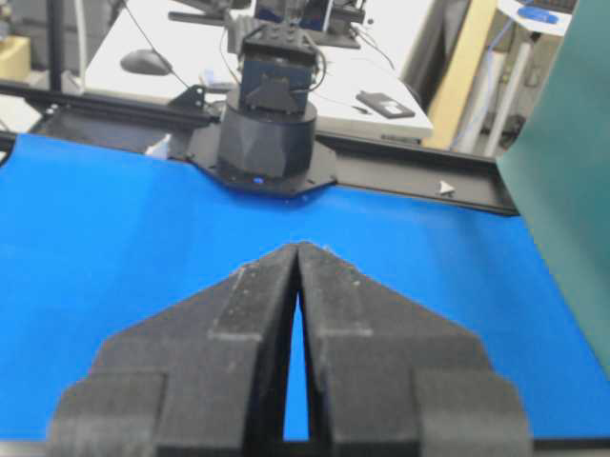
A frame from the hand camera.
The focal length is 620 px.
Of the surface at (363,183) and the surface at (144,239), the more distant from the viewpoint is the surface at (363,183).
The depth of the surface at (195,78) is 44.0 in.
The actual distance between the surface at (75,374) and the surface at (363,183) is close to 19.6 in.
